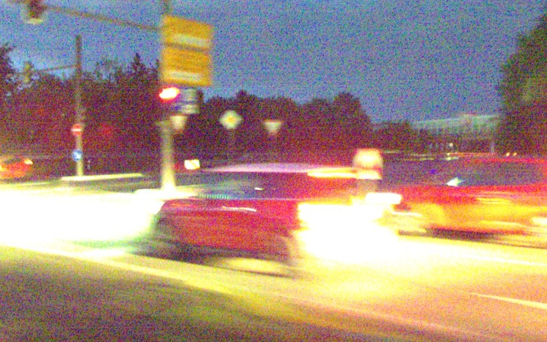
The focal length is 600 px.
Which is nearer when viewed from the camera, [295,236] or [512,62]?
[295,236]

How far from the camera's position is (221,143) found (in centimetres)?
7817

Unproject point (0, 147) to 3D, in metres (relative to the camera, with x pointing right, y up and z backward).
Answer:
(-23.99, 2.00, -50.39)

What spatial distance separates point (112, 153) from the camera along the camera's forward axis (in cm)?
6114

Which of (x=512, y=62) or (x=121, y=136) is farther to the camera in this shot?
(x=121, y=136)

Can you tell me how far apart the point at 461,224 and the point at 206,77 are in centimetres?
1348

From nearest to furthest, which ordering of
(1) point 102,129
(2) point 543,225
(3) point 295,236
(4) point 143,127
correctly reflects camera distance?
(3) point 295,236 < (2) point 543,225 < (1) point 102,129 < (4) point 143,127

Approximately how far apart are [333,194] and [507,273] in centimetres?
242

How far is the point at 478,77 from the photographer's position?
98.8ft

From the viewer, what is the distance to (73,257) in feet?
30.7

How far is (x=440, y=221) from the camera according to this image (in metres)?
11.0

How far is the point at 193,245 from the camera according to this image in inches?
343

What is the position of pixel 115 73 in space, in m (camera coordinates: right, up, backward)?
(-16.24, 9.75, -60.32)

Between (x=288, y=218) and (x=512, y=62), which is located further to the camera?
(x=512, y=62)

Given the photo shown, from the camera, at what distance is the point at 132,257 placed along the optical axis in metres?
9.44

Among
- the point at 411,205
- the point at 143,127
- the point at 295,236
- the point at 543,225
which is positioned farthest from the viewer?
the point at 143,127

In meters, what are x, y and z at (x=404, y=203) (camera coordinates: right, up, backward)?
(2.35, -0.57, -11.35)

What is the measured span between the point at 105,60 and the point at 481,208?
182 feet

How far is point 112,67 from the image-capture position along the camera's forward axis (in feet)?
197

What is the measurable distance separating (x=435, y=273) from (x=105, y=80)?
57.0 meters

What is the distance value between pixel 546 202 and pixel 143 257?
637 centimetres

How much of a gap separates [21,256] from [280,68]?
2004 centimetres

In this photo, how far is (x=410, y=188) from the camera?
11523 millimetres
